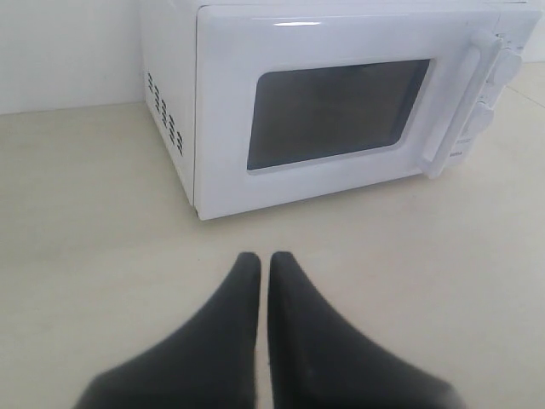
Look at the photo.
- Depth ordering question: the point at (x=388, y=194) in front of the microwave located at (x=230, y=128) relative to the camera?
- No
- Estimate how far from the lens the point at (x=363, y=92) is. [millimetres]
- 465 mm
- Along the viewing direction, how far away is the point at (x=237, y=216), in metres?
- 0.533 m
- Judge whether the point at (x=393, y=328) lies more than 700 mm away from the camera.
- No
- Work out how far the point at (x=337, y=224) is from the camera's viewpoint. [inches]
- 21.3 in
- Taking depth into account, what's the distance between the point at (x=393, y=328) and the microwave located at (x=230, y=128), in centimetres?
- 26.3 cm
